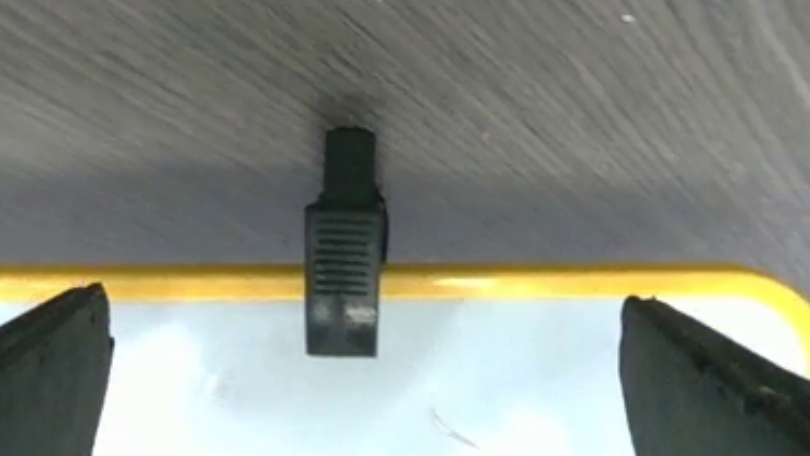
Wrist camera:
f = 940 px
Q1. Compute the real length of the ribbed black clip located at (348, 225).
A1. approximately 40 millimeters

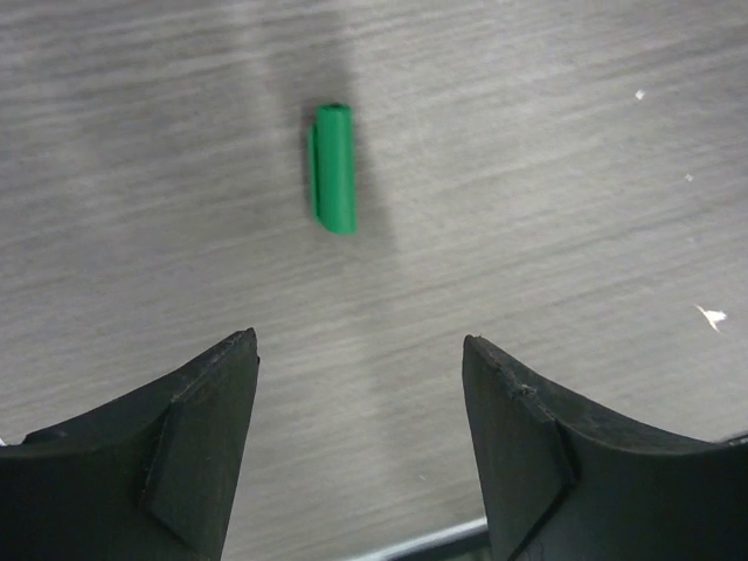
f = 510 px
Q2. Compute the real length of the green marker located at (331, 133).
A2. approximately 41 millimeters

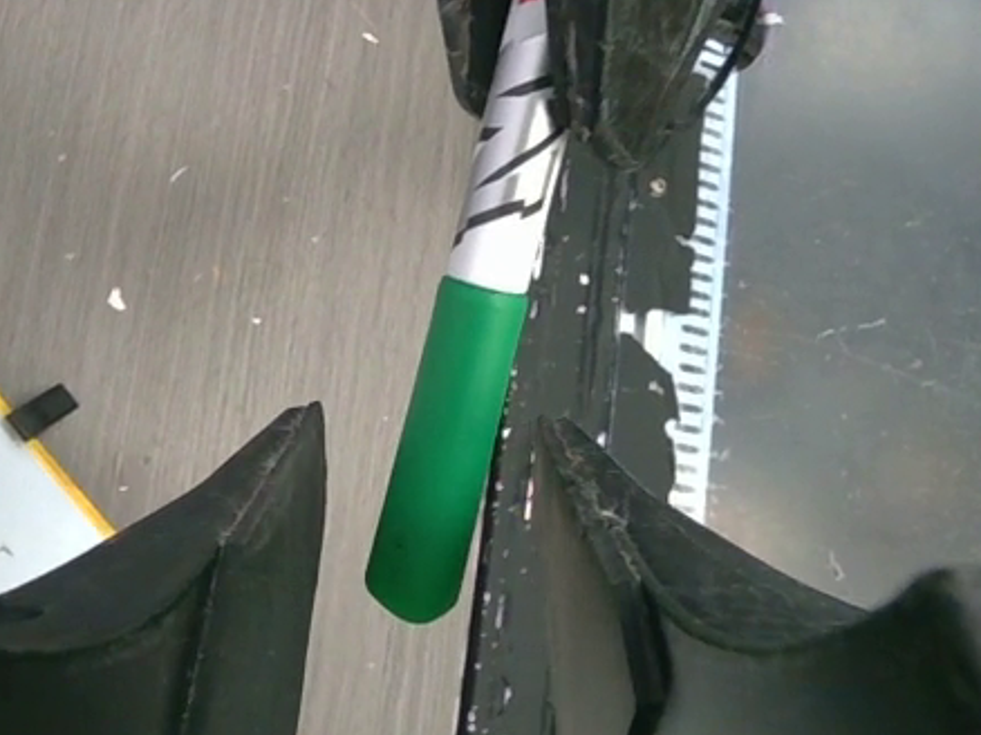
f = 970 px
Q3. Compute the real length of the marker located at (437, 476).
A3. approximately 71 millimeters

